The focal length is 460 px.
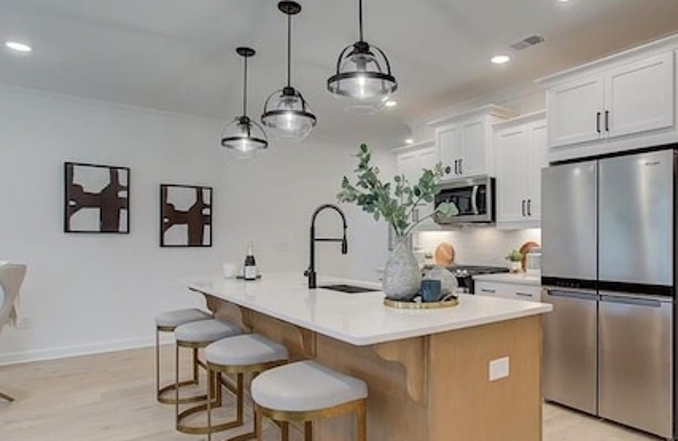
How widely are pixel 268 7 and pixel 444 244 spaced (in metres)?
3.29

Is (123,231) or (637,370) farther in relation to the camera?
(123,231)

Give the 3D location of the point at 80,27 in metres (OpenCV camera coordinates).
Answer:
(-1.79, -1.35, 3.58)

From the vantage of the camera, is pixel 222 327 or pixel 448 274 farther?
pixel 222 327

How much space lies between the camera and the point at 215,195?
6.05 metres

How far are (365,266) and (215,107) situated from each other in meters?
3.24

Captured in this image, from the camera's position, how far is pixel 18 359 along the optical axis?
4.99 metres

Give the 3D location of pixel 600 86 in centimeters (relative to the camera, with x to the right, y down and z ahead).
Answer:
(180, -92, 304)

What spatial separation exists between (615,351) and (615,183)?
42.5 inches

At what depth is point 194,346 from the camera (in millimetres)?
3016

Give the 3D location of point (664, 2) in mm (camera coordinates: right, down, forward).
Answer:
(2052, -1373, 2763)

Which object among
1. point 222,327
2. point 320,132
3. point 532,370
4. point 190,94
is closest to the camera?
point 532,370

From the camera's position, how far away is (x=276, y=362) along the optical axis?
243 centimetres

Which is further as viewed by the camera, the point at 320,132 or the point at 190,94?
the point at 320,132

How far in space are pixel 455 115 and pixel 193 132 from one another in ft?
10.4

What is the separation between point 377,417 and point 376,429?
55 millimetres

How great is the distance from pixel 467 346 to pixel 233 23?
2.70 meters

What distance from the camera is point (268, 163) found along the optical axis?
644 cm

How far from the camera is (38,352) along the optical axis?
16.6 feet

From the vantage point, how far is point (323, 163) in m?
6.92

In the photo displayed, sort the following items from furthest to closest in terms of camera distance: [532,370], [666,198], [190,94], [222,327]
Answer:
[190,94], [222,327], [666,198], [532,370]

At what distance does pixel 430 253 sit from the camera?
5.60 meters

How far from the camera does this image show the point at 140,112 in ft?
18.4
